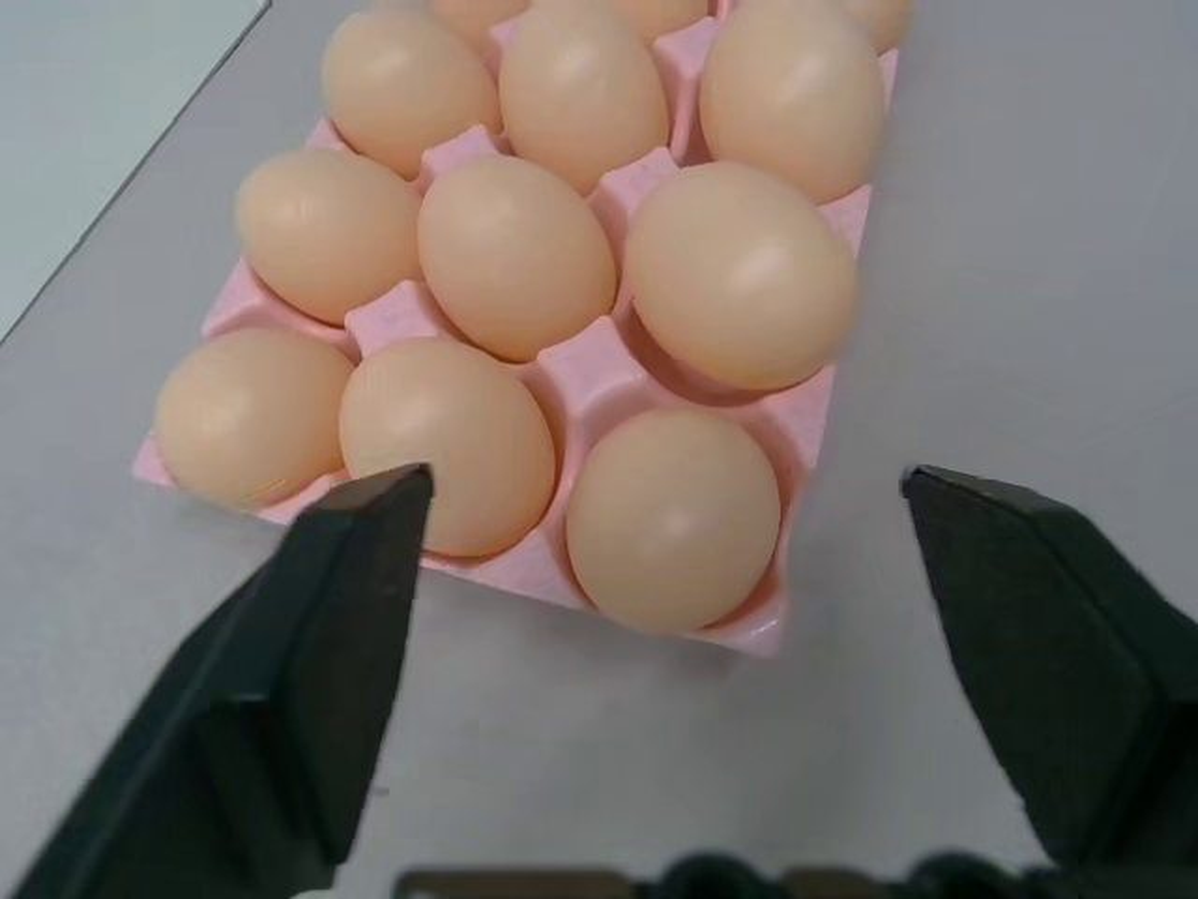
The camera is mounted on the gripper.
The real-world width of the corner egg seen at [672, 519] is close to four centimetres.
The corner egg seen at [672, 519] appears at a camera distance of eleven centimetres.
